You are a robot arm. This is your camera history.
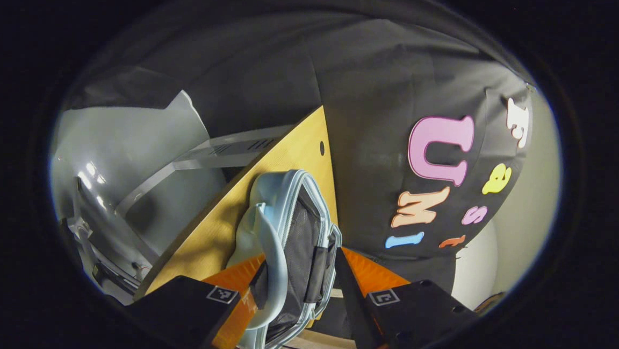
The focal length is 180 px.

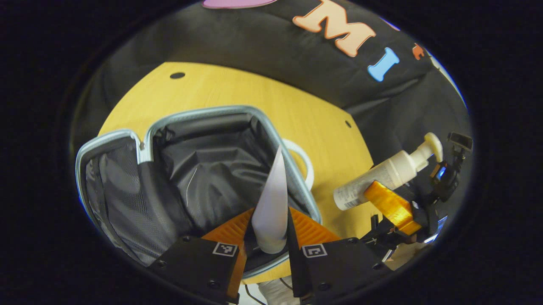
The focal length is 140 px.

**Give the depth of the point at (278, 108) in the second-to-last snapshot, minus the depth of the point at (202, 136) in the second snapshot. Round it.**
0.40 m.

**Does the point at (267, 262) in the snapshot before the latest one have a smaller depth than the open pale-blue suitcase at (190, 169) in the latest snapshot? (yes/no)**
Yes.

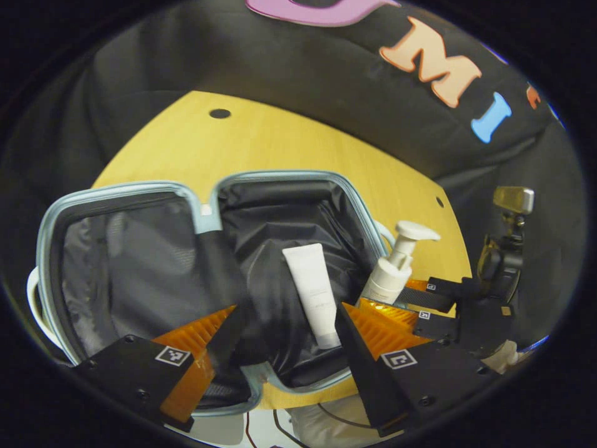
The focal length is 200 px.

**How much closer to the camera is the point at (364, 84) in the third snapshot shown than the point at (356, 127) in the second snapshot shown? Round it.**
0.34 m.

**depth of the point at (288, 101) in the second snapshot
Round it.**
0.48 m.

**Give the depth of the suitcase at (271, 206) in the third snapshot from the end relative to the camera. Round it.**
0.17 m.

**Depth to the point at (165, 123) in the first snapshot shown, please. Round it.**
0.57 m.

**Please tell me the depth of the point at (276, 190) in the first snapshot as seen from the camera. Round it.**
0.18 m.

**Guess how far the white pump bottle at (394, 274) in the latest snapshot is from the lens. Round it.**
0.19 m.

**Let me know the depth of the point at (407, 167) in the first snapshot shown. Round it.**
0.63 m.

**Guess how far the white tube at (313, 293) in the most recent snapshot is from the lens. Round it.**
0.24 m.

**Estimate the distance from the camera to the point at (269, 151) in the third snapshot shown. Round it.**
0.39 m.

